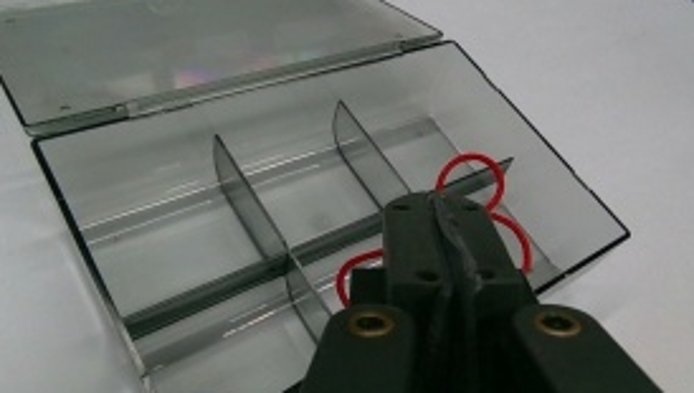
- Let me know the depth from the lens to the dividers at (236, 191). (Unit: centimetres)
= 22.1
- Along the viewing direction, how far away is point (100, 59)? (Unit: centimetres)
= 26.6
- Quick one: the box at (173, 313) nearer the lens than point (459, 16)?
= Yes
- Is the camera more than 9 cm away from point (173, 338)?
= Yes
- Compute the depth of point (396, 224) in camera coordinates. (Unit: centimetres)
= 10.7
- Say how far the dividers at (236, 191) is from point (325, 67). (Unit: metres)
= 0.062
